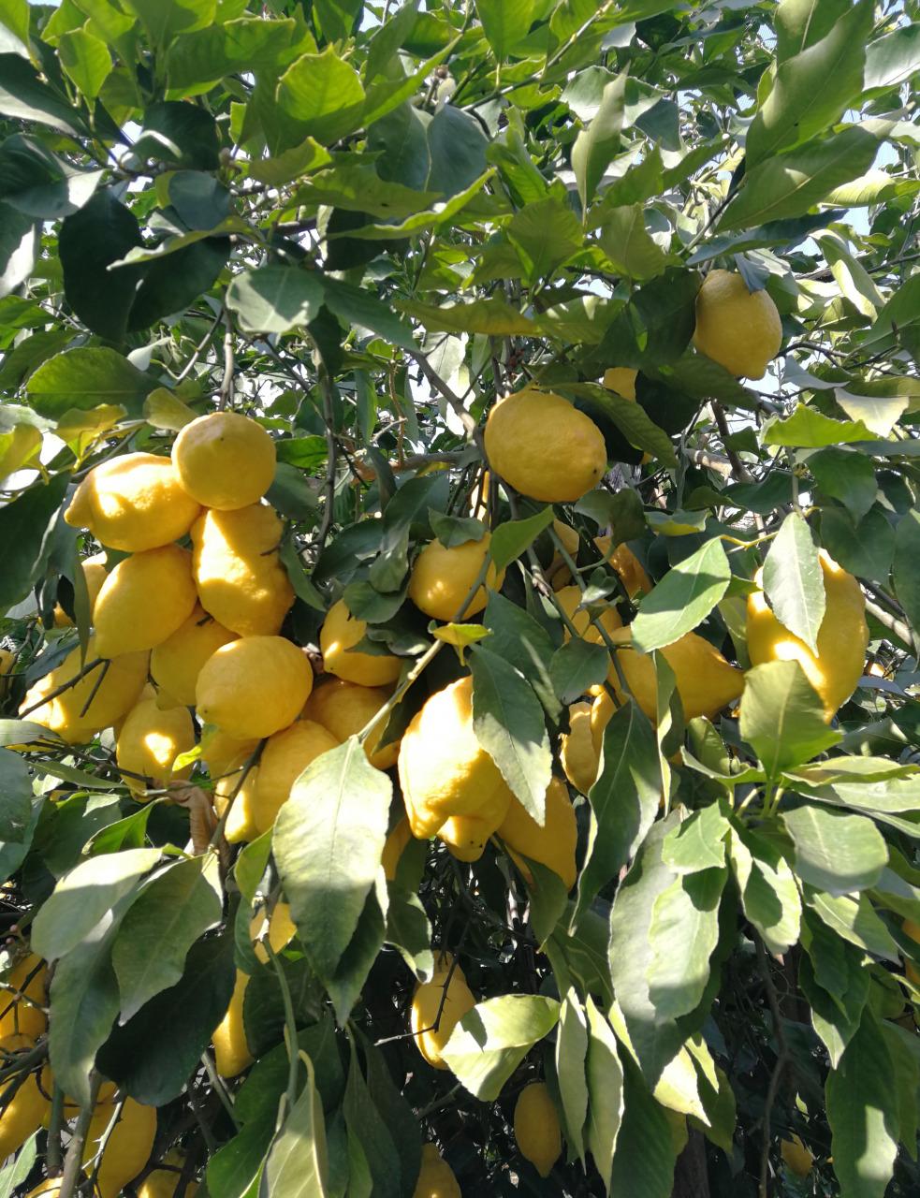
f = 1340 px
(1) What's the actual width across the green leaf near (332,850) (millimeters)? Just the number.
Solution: 50
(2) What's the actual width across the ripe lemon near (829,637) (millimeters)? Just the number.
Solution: 67
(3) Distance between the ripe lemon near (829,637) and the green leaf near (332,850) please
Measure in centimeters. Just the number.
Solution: 28
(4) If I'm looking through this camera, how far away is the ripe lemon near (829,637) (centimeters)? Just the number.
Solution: 70
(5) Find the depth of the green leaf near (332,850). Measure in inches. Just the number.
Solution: 24
